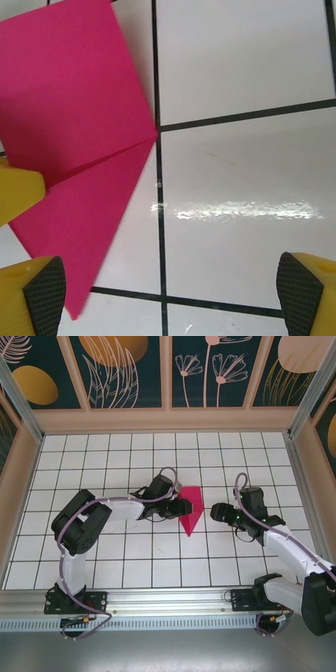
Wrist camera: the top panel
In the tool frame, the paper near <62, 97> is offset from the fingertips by 64 mm to the left, 20 mm up and 114 mm forward.
